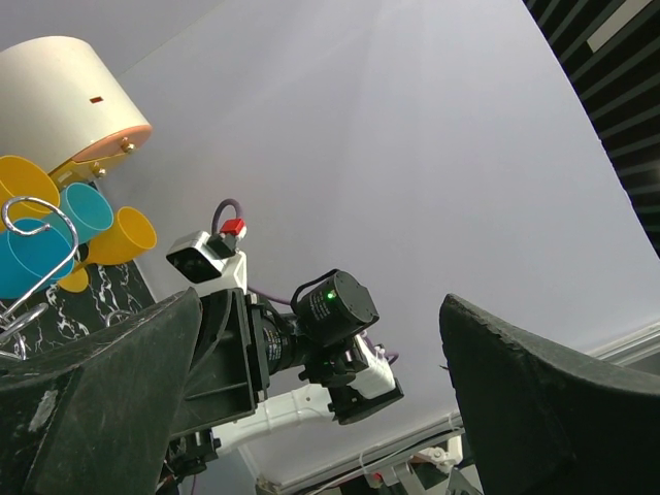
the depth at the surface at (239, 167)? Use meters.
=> 0.886 m
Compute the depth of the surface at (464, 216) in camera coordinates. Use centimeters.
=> 78.8 cm
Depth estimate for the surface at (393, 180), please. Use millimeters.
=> 811 mm
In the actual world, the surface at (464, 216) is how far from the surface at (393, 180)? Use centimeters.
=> 15.5 cm
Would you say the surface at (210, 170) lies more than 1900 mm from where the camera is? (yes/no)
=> no
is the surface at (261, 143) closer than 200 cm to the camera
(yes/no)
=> yes
